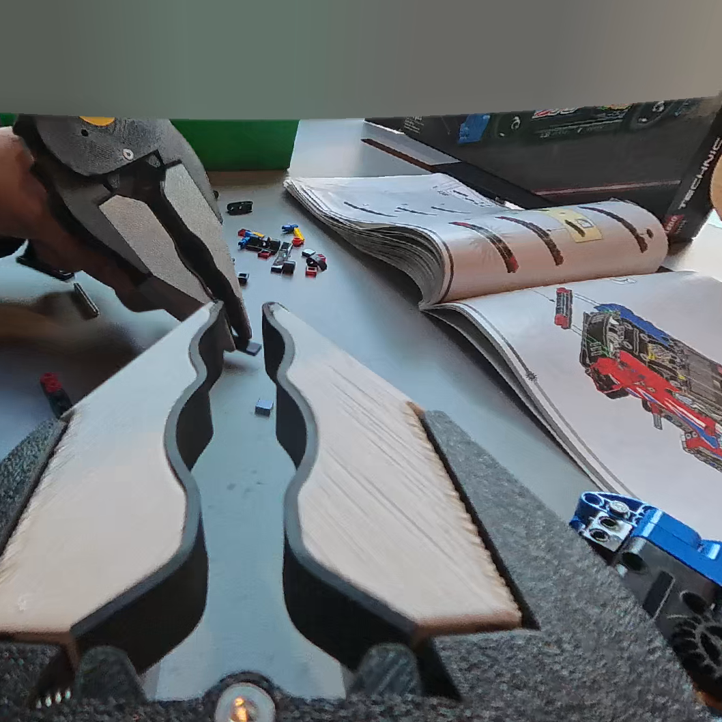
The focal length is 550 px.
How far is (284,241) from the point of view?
0.45m

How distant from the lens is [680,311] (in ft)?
1.28

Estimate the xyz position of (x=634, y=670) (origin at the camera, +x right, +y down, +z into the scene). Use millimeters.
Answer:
(28, 33, 67)

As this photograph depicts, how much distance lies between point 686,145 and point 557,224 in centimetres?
18.7

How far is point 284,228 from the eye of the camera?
45.7cm

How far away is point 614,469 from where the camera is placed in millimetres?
289

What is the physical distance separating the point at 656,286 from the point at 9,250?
0.41 m

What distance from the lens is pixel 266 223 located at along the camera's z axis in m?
0.47

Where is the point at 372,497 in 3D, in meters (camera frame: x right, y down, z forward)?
(0.001, 0.020, 0.082)

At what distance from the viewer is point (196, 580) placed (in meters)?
0.07

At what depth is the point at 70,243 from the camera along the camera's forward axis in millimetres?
269

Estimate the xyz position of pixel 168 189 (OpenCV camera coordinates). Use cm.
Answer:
(-10.3, -9.1, 27.5)

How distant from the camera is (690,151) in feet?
1.70

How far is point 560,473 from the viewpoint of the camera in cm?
28.3
